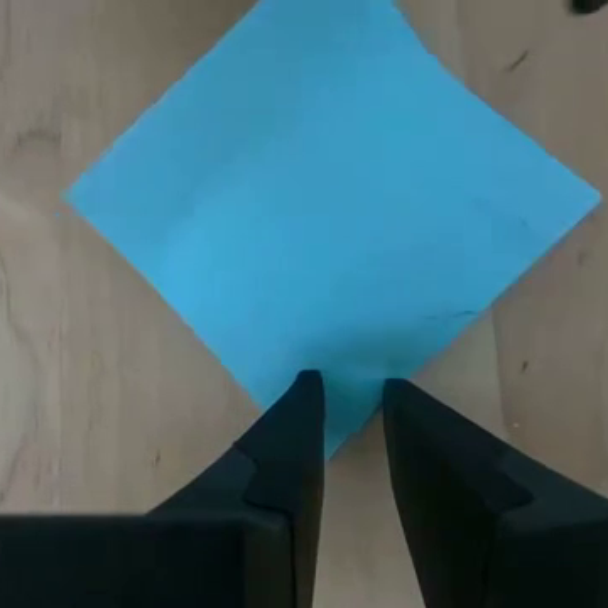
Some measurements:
[request] I want to know the distance between the gripper fingertips and the light-blue square notepad.
[reply] approximately 4.0 cm
